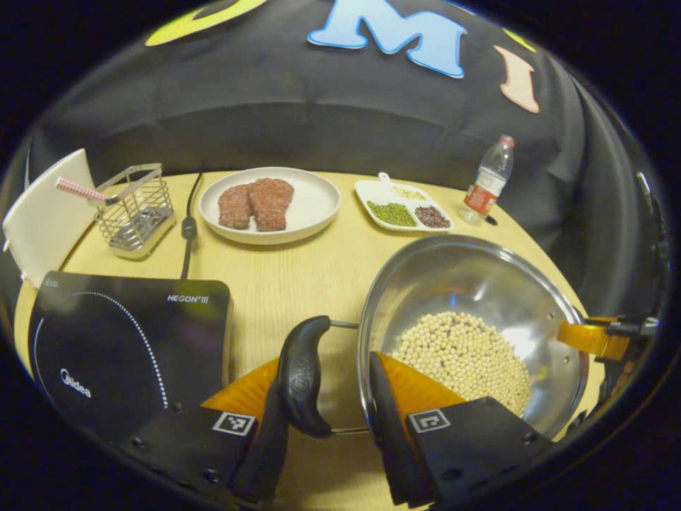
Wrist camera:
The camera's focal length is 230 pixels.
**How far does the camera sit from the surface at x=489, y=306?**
22.3 centimetres.

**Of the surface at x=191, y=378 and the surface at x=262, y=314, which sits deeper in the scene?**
The surface at x=262, y=314.

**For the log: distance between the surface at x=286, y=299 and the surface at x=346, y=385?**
11.5 centimetres.

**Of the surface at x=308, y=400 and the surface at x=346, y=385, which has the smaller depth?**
The surface at x=308, y=400.

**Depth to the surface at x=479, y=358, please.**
18.3 centimetres.

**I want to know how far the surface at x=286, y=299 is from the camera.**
22.7 centimetres.

